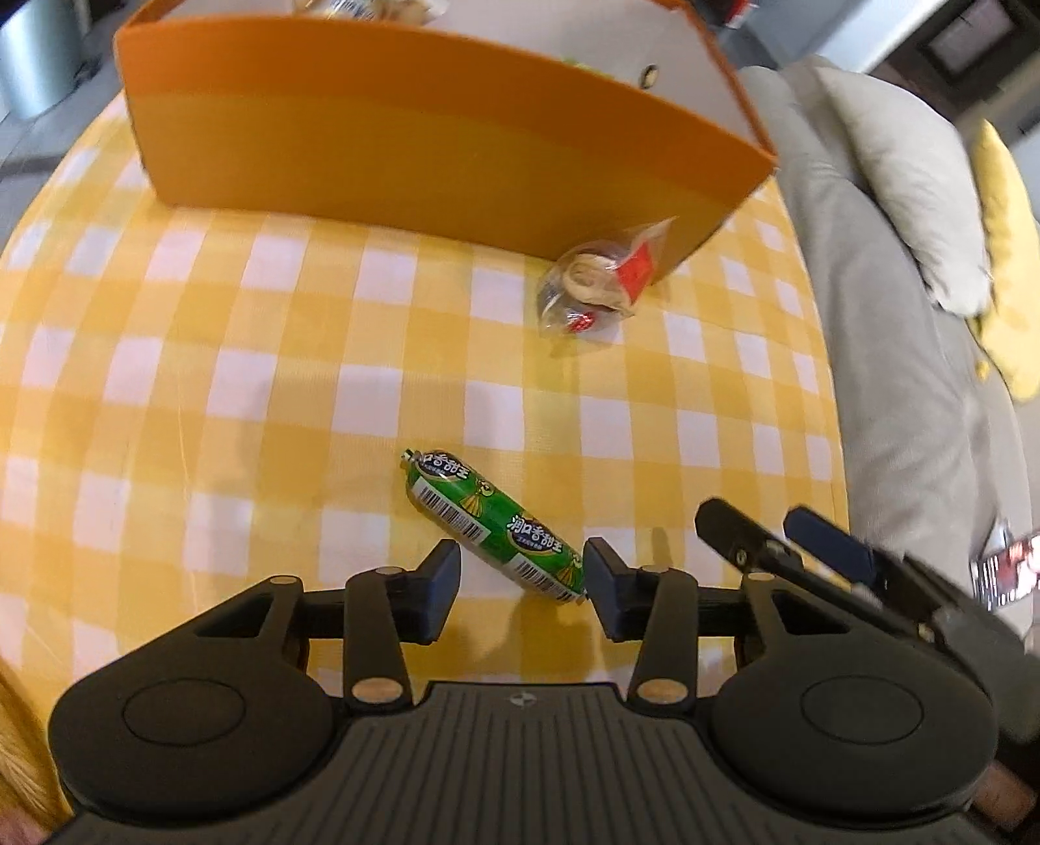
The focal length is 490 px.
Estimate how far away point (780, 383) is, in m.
0.291
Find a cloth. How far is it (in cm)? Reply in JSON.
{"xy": [218, 389], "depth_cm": 17.8}
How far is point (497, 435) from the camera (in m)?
0.216
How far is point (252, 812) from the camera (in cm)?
3.5
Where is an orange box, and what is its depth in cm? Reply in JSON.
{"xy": [431, 130], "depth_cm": 16.7}
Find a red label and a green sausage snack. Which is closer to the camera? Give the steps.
Red label: pixel (634, 271), depth ≈ 20.7 cm
Green sausage snack: pixel (449, 491), depth ≈ 18.1 cm
Depths: 18.1 < 20.7
Answer: green sausage snack
